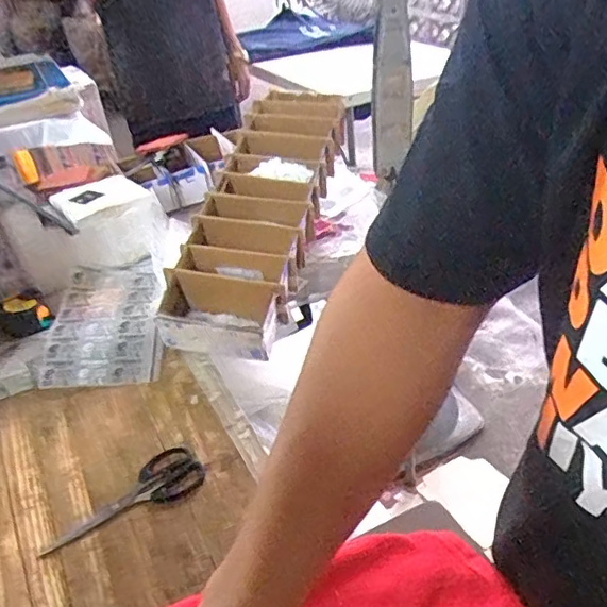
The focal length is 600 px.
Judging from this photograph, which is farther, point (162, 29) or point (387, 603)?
point (162, 29)

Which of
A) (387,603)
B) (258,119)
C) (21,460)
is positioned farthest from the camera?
(258,119)

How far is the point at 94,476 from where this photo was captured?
701mm

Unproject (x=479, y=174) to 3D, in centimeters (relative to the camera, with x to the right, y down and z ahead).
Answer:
(8.6, -6.2, 29.4)

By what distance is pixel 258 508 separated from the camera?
325 mm

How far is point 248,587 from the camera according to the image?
303 mm

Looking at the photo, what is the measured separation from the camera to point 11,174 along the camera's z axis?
1.593 meters

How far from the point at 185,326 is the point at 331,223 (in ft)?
1.345

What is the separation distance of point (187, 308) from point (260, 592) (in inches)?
24.51

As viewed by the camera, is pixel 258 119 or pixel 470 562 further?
pixel 258 119

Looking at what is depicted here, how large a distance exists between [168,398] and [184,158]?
2.131 feet

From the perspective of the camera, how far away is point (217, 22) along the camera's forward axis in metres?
2.491

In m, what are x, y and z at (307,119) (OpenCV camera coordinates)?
(0.009, -0.345, 1.174)

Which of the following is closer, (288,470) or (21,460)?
(288,470)

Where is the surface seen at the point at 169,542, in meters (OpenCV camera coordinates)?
(-0.139, 0.249, 0.610)

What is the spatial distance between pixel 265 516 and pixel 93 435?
0.515 meters

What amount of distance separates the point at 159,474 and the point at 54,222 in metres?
0.500

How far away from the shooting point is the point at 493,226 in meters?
0.305

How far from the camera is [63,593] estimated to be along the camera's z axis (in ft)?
1.880

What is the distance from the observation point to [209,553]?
0.595m

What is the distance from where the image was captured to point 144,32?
2.200 metres

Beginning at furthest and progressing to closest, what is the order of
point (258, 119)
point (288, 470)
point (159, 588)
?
point (258, 119), point (159, 588), point (288, 470)

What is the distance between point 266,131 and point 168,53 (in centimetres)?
143.0
